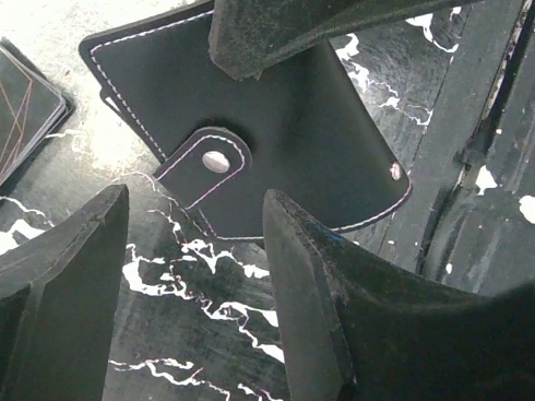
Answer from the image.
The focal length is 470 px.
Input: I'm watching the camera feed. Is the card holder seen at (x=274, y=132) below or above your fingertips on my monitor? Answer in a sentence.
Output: In the 2D image, the card holder seen at (x=274, y=132) is above the fingertips.
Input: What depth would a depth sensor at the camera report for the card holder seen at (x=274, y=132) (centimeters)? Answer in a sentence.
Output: Relative to the camera, the card holder seen at (x=274, y=132) sits at a depth of 14.7 cm.
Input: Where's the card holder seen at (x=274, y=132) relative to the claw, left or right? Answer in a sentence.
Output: In this image, the card holder seen at (x=274, y=132) sits on the gripper's right.
